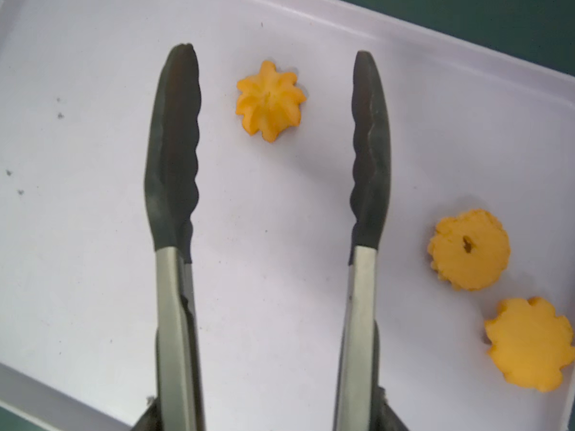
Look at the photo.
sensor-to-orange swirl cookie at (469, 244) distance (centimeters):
18.1
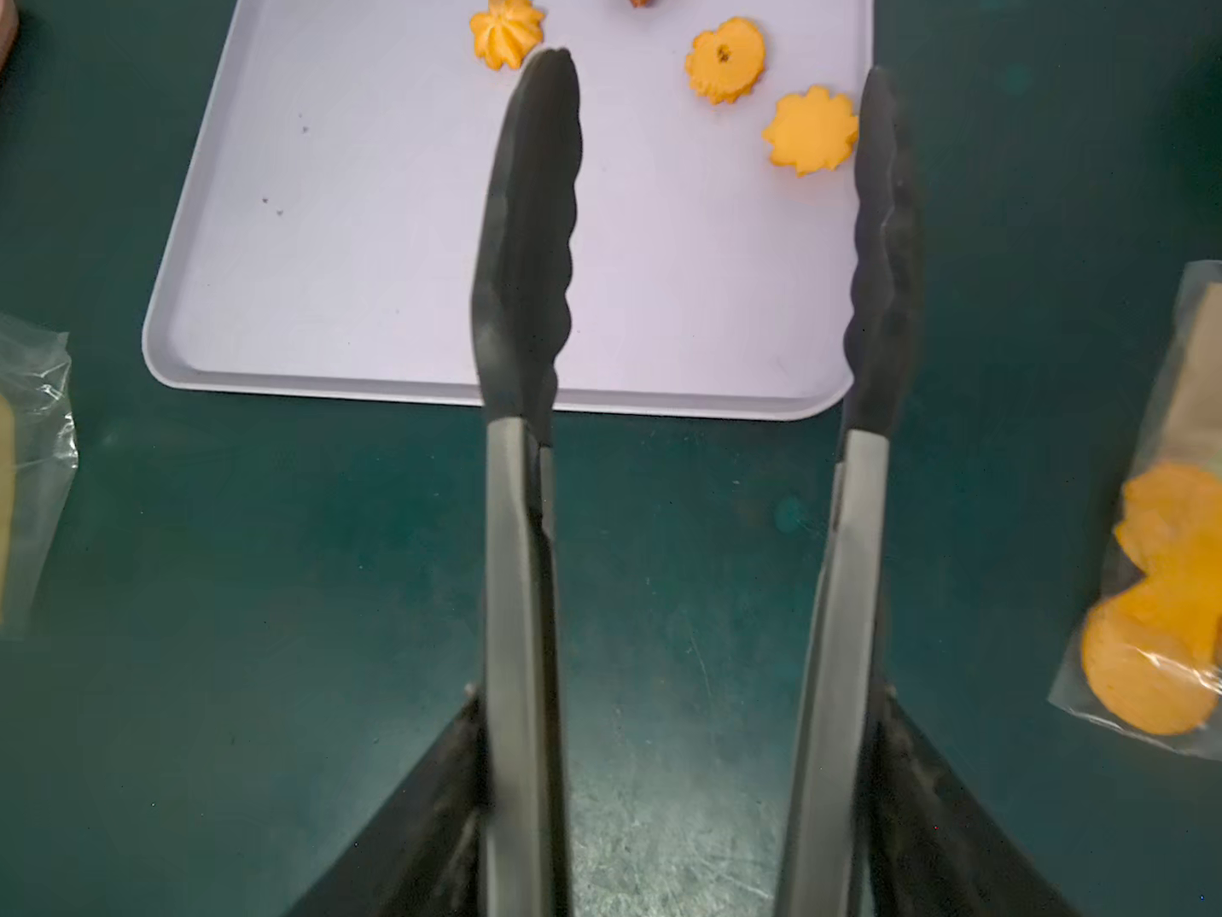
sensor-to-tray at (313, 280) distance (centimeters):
32.1
